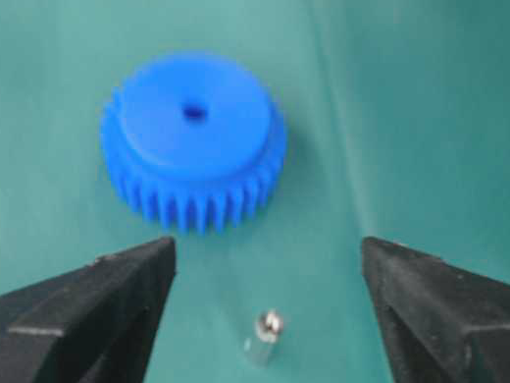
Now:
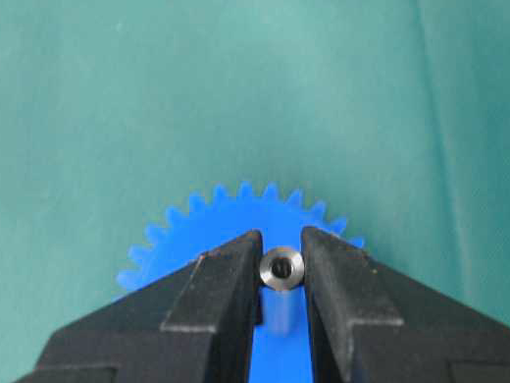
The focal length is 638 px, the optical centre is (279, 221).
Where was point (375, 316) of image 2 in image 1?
on the gripper
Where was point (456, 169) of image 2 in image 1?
[334, 65]
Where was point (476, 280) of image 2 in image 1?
[350, 129]
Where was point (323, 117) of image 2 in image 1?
[243, 35]
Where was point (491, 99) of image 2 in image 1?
[356, 27]
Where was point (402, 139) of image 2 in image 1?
[297, 48]
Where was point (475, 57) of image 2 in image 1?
[344, 3]
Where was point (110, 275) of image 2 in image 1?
[96, 123]
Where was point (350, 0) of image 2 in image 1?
out of view
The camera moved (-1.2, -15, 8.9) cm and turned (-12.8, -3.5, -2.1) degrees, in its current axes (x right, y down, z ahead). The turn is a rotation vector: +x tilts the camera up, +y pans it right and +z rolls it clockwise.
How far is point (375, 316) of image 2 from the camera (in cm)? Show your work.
Same point in image 1: it moves with the camera, so can't triangulate
Depth ≈ 9.2 cm
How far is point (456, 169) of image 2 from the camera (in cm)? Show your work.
Same point in image 1: (334, 65)
Lens distortion: small
Without the rotation = (334, 65) rotated by (12.8, 3.5, 2.1) degrees = (389, -96)
Disparity in y = -96 - 169 = -265 px
Pixels from centre = -96 - 221 = -317 px
Depth = (focal length * move down - pixels from centre * move ahead) / disparity = (638 * (-15) - (-317) * 8.9) / (-265) = (-9570 - (-2821.3)) / (-265) = -6748.7 / (-265) = 25.5 cm
